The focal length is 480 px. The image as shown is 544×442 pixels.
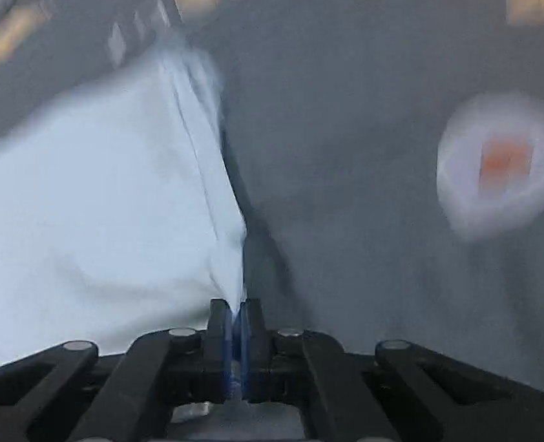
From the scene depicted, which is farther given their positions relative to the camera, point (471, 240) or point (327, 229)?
point (327, 229)

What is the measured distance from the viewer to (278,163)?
26.4 centimetres

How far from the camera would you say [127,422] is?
2.57 inches

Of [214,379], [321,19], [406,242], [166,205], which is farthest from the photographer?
[321,19]

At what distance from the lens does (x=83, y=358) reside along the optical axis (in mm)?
88

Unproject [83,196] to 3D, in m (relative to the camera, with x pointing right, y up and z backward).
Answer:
(-0.113, 0.014, -0.274)

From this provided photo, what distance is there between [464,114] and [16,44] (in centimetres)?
78.0

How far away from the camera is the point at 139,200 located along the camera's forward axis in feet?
0.81

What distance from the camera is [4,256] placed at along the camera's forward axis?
0.881 ft

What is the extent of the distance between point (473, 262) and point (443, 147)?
0.07m

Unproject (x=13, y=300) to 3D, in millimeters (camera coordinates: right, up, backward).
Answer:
(-143, -46, -240)

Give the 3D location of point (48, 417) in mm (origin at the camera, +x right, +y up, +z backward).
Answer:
(-36, -33, -68)

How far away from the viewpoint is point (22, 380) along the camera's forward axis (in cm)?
8.1

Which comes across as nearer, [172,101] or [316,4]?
[172,101]

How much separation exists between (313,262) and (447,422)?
0.15 meters

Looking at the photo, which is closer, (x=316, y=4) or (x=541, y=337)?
(x=541, y=337)

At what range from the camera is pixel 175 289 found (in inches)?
7.50

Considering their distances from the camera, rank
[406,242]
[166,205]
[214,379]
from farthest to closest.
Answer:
[166,205] → [406,242] → [214,379]

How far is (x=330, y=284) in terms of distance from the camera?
20.7 cm

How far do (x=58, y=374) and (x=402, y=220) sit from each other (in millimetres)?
167

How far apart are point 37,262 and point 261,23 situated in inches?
10.22

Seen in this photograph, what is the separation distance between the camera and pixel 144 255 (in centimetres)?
22.5

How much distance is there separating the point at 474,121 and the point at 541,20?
9.7 centimetres
